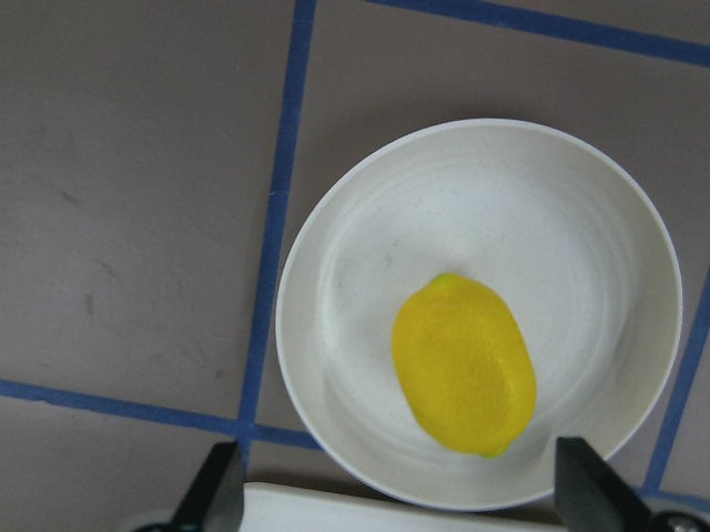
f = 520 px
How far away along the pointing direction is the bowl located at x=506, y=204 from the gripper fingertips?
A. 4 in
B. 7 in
A.
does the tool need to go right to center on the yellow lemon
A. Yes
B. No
A.
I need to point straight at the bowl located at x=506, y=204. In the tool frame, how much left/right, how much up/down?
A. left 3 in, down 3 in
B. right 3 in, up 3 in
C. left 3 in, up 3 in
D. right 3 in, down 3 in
B.
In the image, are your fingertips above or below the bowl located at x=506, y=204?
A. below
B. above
A.
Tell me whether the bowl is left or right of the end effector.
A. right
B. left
A.
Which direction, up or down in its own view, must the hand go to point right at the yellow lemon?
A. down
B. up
B.
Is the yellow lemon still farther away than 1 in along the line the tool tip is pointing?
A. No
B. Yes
B.
